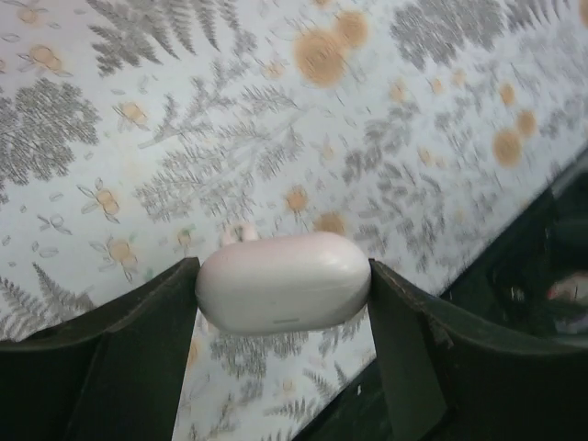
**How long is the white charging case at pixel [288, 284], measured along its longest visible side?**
2.5 inches.

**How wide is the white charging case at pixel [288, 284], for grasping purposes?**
1.4 inches.

